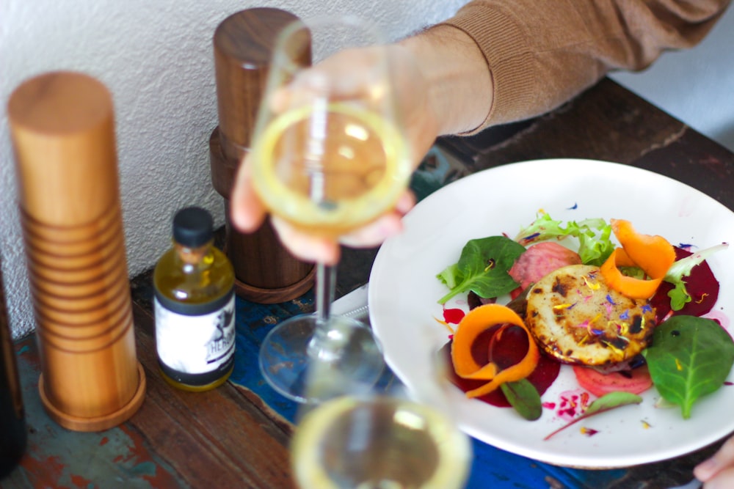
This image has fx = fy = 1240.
Comparing the wooden pepper mill at (x=75, y=251) and the grilled halloumi slice at (x=587, y=317), the smaller distance from the camera belongs to the wooden pepper mill.
The beet slice at (x=503, y=360) and the wooden pepper mill at (x=75, y=251) sit about 10.7 inches from each other.
In this image, the depth of the beet slice at (x=503, y=360) is roughly 30.0 inches.
Of pixel (x=89, y=242) and pixel (x=477, y=386), the camera is closer to pixel (x=89, y=242).
The camera is separated from the wine glass at (x=327, y=177) by 24.3 inches.
From where the picture was taken, the small glass bottle at (x=194, y=306) is about 27.5 inches away.
Pixel (x=134, y=97) is at a depth of 30.7 inches.
